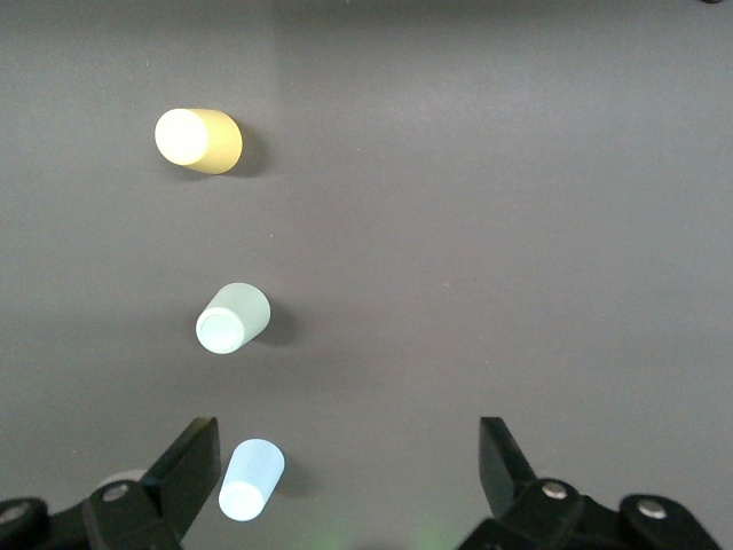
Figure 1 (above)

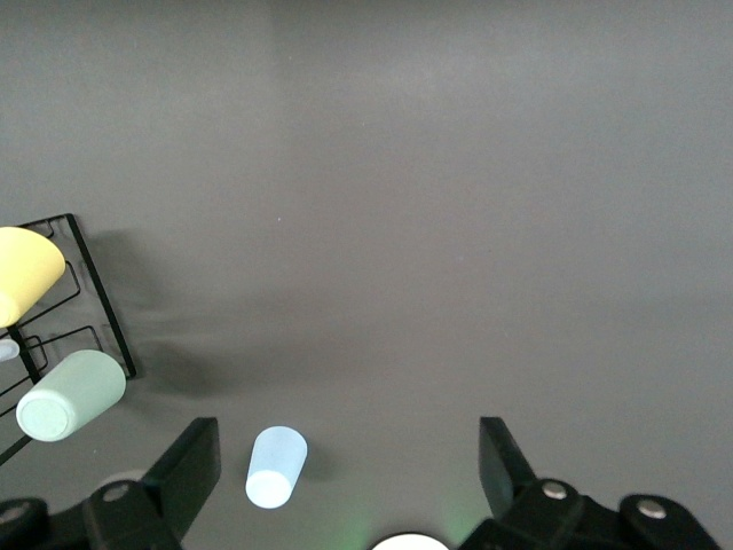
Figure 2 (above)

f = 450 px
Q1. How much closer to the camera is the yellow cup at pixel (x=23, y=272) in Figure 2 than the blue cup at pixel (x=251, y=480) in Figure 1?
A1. 4.8 inches.

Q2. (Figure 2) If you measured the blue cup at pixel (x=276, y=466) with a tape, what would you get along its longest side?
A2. 4.2 inches.

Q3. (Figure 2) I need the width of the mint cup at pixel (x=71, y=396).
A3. 2.6 inches.

